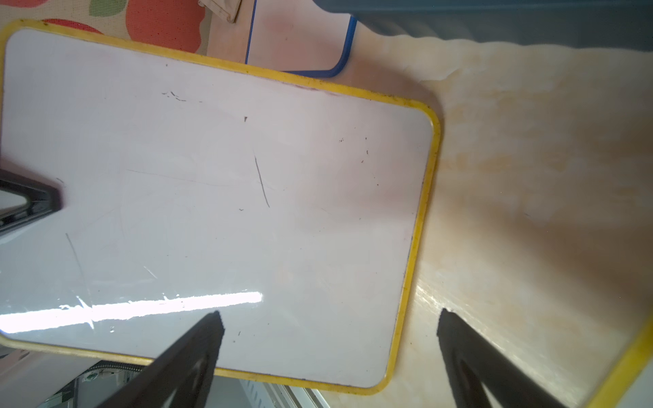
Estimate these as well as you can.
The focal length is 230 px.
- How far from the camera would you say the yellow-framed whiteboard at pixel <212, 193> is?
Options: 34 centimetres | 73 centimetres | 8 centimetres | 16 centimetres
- 16 centimetres
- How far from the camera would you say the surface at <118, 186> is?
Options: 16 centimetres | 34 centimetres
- 16 centimetres
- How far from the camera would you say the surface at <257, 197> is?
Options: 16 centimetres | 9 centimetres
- 16 centimetres
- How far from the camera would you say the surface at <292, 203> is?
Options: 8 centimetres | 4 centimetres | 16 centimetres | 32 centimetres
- 16 centimetres
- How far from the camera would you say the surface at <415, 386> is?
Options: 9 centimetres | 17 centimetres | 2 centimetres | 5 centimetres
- 17 centimetres
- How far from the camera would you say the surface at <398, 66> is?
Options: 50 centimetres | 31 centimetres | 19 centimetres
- 19 centimetres
